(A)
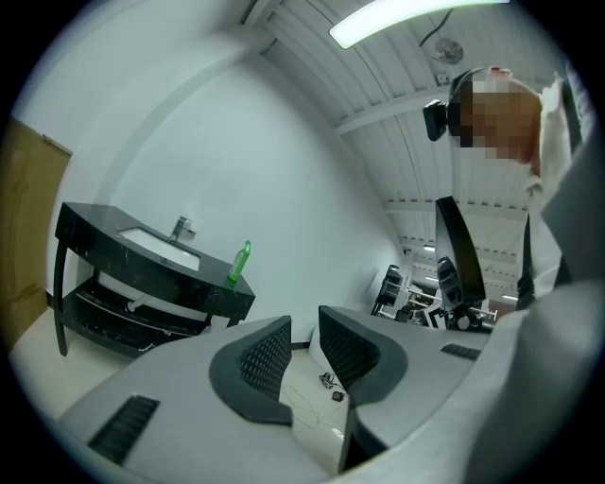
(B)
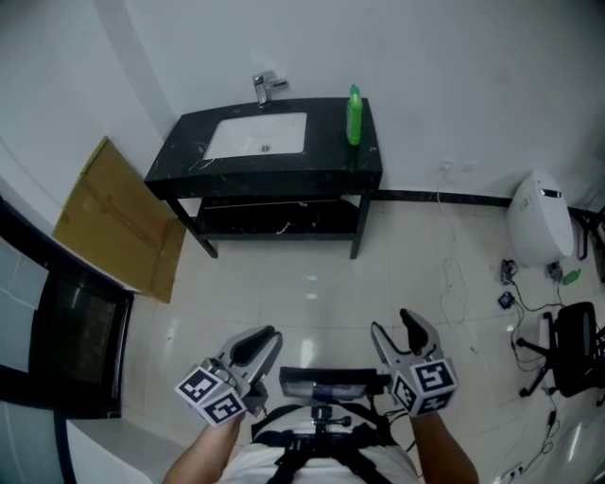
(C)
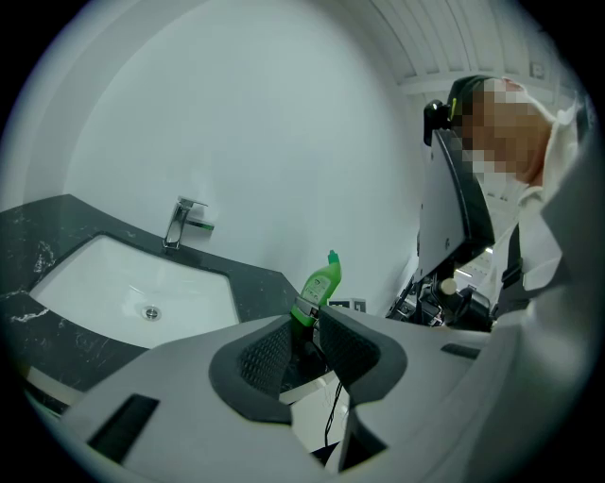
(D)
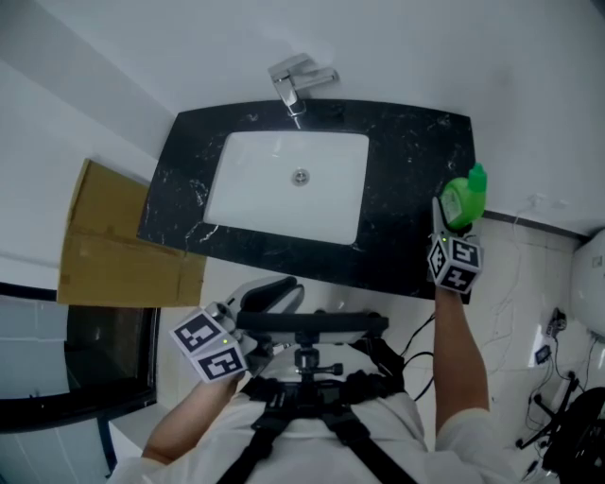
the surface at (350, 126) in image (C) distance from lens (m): 0.669
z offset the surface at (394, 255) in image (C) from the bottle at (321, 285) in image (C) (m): 1.292
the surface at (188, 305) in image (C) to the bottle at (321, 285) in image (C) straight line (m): 0.337
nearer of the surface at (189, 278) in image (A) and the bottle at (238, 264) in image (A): surface at (189, 278) in image (A)
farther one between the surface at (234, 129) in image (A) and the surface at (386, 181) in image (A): surface at (386, 181) in image (A)
